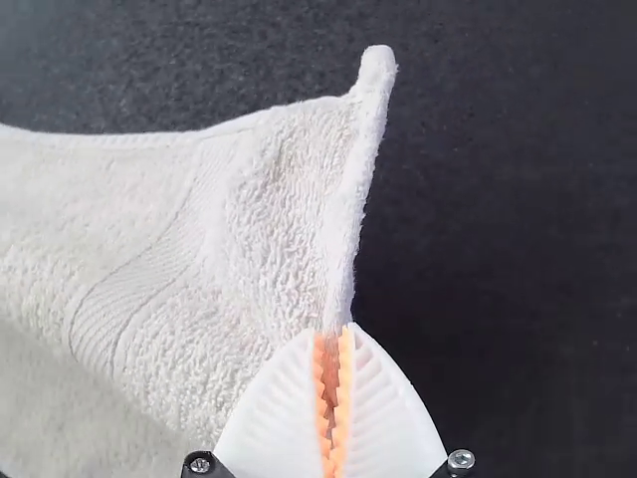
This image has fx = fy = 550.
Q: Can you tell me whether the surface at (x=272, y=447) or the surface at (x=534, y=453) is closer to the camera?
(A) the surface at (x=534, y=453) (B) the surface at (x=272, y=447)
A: (B) the surface at (x=272, y=447)
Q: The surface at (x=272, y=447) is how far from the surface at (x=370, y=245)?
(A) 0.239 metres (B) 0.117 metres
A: (B) 0.117 metres
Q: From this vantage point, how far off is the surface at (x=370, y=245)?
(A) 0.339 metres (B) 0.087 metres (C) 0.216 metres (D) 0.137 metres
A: (C) 0.216 metres
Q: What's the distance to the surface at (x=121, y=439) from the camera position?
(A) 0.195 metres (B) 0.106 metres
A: (A) 0.195 metres
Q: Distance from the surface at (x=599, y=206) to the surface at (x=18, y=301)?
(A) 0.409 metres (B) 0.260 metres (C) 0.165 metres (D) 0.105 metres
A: (B) 0.260 metres
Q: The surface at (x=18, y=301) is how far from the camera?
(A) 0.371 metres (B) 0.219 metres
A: (B) 0.219 metres
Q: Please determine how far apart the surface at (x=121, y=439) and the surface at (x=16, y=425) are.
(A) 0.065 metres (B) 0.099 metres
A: (A) 0.065 metres
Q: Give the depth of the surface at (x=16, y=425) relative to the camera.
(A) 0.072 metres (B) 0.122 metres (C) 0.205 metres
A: (C) 0.205 metres
